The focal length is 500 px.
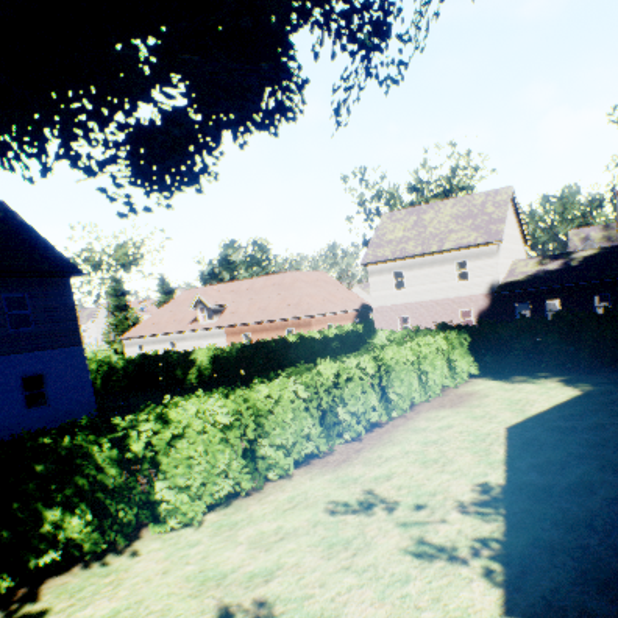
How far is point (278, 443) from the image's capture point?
11.2 m

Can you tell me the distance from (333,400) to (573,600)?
9756 millimetres

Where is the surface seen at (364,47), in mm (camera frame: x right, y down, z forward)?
(1725, -7455, 15363)

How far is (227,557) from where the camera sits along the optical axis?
7817 millimetres

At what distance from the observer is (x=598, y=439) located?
10488 millimetres

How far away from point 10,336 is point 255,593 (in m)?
20.4

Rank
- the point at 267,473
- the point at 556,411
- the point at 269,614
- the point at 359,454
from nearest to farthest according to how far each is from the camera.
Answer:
the point at 269,614
the point at 267,473
the point at 359,454
the point at 556,411

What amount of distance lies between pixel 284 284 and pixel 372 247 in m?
11.3

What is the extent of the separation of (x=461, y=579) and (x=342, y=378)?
300 inches

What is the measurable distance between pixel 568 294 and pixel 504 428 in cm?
2263

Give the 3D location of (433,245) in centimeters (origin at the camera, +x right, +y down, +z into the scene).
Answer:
(935, -453, 3691)

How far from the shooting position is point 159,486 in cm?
909

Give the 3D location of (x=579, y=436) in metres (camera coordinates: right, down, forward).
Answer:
(6.46, 3.03, 10.92)

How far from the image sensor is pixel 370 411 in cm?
1401

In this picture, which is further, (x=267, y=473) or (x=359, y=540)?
(x=267, y=473)

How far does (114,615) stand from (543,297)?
3191 cm

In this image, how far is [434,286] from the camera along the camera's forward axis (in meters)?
36.7

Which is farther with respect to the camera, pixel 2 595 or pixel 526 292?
pixel 526 292

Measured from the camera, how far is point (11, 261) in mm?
24022

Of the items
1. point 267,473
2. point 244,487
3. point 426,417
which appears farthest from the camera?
point 426,417

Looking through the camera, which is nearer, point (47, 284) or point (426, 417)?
point (426, 417)

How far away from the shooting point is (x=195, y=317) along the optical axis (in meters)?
52.8

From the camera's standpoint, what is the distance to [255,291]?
50979 mm
